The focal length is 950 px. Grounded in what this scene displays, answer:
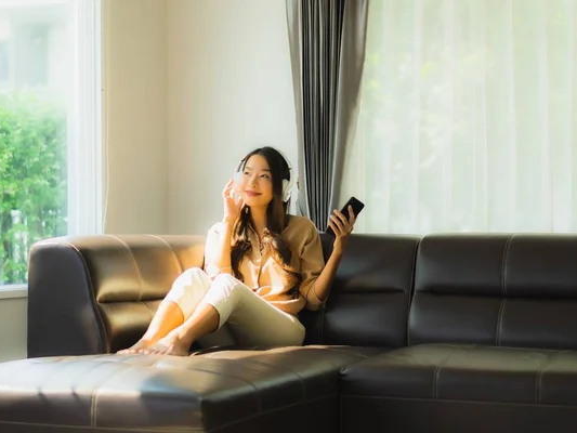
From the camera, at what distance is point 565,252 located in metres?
3.52

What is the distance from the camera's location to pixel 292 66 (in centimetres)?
461

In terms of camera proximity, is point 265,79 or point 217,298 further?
point 265,79

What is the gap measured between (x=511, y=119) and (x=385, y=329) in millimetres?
1172

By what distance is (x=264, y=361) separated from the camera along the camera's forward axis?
2.96 meters

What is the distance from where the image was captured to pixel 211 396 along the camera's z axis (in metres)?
2.41

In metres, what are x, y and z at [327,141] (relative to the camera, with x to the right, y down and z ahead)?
(0.18, -0.36, 4.51)

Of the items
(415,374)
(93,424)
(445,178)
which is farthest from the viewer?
(445,178)

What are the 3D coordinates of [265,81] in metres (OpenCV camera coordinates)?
(-0.11, -0.68, 4.81)

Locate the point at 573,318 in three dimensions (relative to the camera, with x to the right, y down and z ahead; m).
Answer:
(1.02, 0.37, 3.40)

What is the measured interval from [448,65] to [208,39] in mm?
1352

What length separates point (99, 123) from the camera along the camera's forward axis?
4467mm

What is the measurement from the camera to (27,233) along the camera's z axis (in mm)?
4225

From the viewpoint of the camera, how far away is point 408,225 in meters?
4.39

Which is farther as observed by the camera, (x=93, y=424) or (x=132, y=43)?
(x=132, y=43)

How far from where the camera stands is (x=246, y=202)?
12.5ft

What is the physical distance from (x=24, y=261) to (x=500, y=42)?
7.58ft

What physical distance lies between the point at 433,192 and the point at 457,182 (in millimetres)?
122

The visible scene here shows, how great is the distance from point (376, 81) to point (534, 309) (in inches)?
58.1

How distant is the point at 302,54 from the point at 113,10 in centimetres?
93

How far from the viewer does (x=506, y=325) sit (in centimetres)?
348

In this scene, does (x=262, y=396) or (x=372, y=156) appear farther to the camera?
(x=372, y=156)

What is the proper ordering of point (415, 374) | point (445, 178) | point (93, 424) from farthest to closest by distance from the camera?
point (445, 178) > point (415, 374) > point (93, 424)
